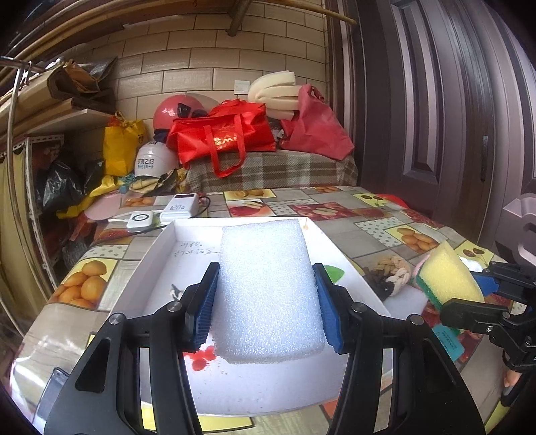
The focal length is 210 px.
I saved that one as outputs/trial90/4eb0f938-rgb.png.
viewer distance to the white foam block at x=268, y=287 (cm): 10.0
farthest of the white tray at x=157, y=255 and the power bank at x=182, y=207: power bank
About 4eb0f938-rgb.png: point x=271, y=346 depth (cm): 7.8
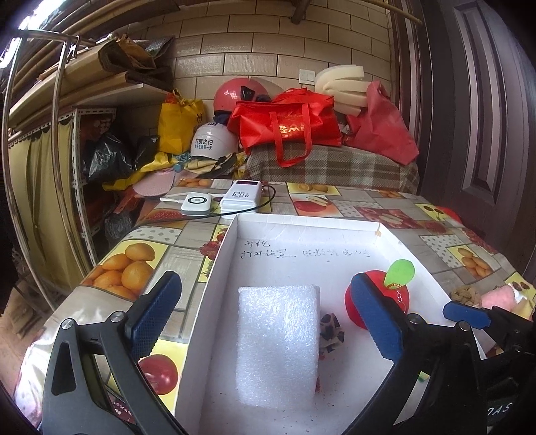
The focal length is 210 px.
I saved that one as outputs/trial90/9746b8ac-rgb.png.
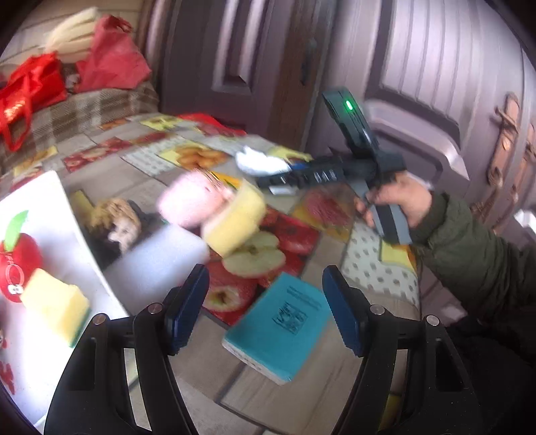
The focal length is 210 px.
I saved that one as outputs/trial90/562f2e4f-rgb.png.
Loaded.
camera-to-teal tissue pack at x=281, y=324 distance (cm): 12.2
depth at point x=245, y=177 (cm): 32.6
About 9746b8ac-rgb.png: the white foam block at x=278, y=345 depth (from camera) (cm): 11.4
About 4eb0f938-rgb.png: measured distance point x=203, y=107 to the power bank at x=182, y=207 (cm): 64.9
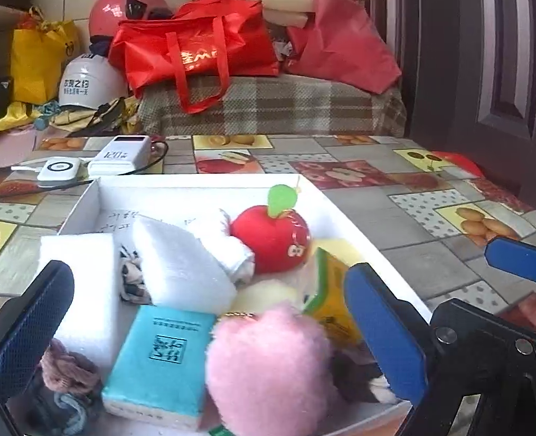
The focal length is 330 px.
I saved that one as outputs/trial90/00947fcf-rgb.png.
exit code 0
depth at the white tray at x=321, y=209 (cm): 35.2
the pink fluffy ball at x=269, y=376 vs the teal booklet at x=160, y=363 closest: pink fluffy ball
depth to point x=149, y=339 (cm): 16.6
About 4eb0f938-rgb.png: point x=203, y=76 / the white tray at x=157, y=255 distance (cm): 103.2
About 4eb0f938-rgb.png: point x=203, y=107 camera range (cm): 82.3
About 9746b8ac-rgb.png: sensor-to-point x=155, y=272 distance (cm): 23.0
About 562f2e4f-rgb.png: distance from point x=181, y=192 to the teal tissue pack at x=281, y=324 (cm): 14.0
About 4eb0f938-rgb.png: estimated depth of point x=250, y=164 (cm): 77.8
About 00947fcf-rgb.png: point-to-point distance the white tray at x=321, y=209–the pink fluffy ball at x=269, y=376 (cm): 24.1
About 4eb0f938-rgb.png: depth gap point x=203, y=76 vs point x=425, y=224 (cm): 42.9
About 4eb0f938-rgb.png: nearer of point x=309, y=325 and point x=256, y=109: point x=309, y=325
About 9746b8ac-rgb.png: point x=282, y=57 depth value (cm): 83.2
